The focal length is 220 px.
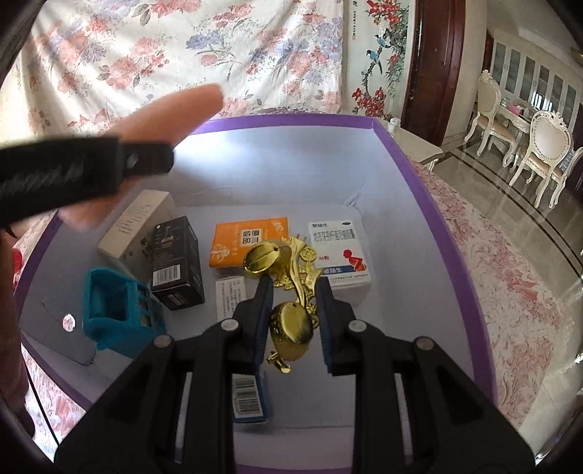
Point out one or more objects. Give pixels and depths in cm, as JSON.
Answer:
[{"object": "purple-rimmed white box", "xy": [410, 175], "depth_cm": 13.2}, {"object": "gold metal ornament", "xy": [293, 323], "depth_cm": 10.4}]

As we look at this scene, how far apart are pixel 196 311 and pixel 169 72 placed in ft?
2.252

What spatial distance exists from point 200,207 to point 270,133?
140 millimetres

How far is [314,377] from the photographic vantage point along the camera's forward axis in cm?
14.3

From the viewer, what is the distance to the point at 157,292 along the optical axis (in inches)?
6.14

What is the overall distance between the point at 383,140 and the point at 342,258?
107 millimetres

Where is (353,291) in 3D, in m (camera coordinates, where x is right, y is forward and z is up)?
(0.044, 0.160, -0.049)

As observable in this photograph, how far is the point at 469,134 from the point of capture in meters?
2.052

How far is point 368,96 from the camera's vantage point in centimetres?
103.8

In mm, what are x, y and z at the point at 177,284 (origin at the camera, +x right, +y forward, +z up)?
(-95, 160, -47)

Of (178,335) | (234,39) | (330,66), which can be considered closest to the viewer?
(178,335)

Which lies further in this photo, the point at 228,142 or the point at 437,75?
the point at 437,75

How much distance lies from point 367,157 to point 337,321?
0.181m

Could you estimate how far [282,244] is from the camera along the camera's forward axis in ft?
0.414

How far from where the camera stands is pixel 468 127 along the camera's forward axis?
2126mm

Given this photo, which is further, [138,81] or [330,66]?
[330,66]

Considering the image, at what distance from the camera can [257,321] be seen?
0.271ft

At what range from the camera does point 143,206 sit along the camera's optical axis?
0.675ft
